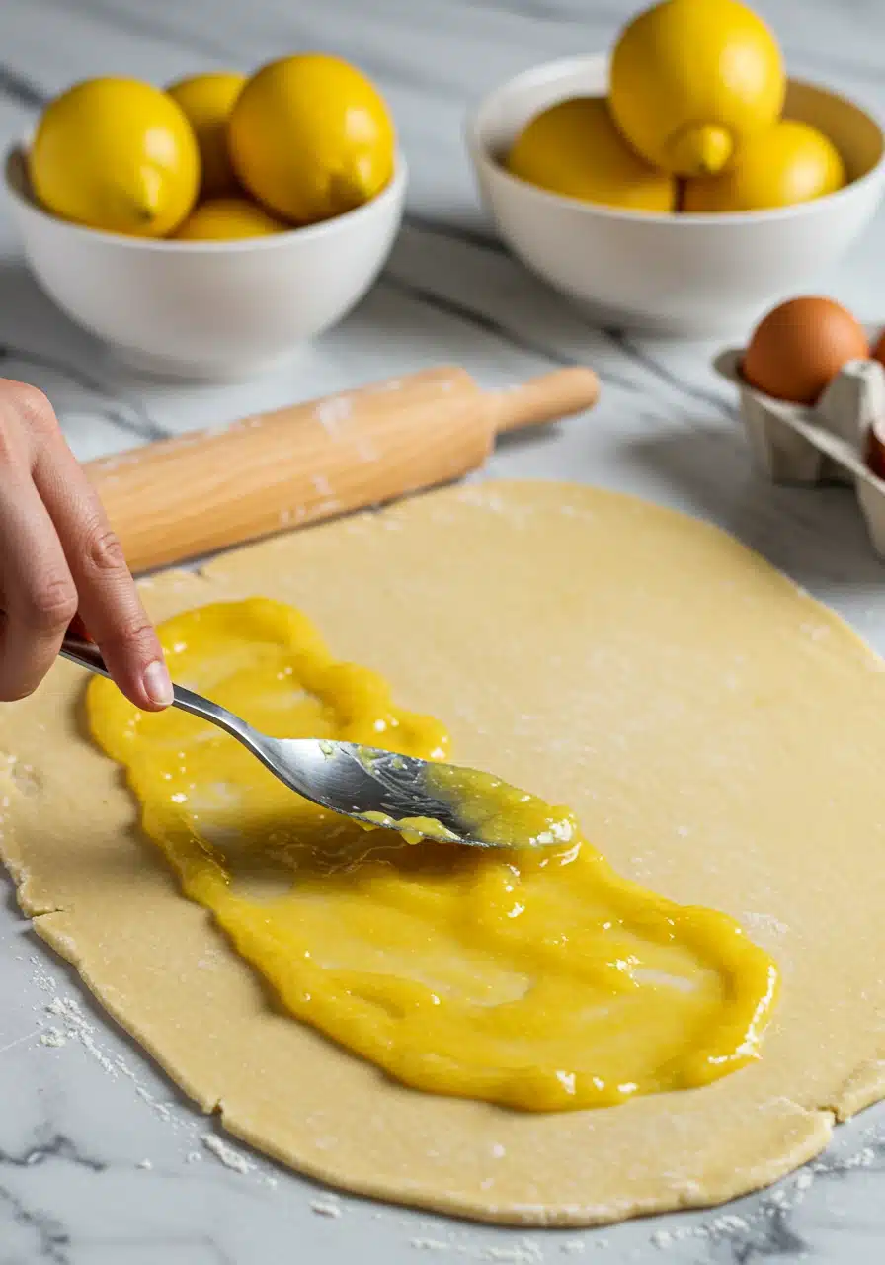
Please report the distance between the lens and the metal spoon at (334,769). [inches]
Around 34.0 inches

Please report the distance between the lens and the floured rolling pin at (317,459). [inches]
Around 39.9 inches

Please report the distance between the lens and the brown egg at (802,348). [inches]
Around 40.8 inches

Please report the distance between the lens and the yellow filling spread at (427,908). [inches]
Around 32.9 inches

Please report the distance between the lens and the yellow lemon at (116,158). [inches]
Around 39.9 inches

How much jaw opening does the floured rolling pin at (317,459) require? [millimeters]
Around 48 millimeters

